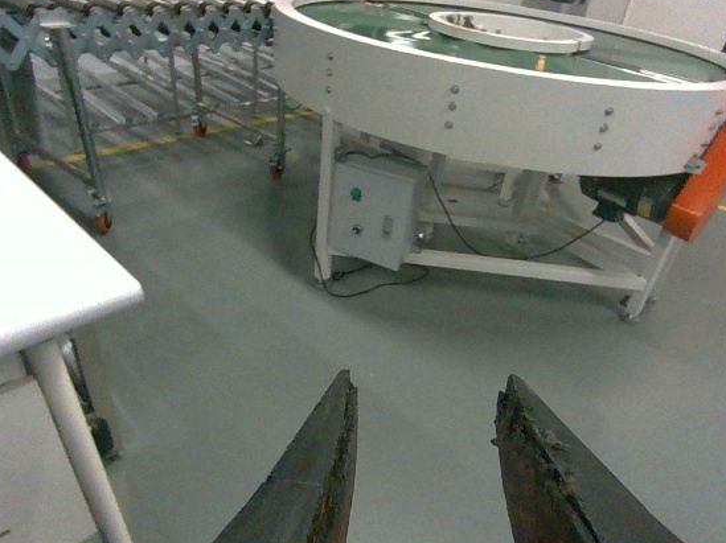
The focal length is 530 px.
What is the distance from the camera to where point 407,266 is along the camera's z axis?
6.887ft

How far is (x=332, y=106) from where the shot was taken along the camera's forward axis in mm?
1533

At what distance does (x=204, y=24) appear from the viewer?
201.1cm

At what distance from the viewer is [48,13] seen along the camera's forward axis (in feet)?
5.296

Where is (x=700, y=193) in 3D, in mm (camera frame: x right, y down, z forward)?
(989, -229, 1506)

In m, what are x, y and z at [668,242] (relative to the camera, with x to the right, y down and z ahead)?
(1.025, -0.098, 1.729)

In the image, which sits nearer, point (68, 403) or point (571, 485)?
point (571, 485)

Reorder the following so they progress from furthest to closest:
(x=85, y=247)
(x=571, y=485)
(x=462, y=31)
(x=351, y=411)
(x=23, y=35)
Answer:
(x=462, y=31)
(x=23, y=35)
(x=85, y=247)
(x=351, y=411)
(x=571, y=485)

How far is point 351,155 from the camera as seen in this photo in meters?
1.682

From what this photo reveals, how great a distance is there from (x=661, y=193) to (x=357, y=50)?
39.31 inches

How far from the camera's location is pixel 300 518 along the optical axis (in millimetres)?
66

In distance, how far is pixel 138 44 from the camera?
1.863 meters

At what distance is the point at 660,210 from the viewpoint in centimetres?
157.6

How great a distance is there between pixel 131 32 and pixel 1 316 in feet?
5.570

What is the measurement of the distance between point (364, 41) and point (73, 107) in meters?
0.980

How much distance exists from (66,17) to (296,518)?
201.6 centimetres

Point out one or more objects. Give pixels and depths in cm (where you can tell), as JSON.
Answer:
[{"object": "round white conveyor", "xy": [503, 89]}, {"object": "desk", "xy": [27, 274], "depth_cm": 55.7}]

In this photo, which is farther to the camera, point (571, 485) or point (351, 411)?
point (351, 411)
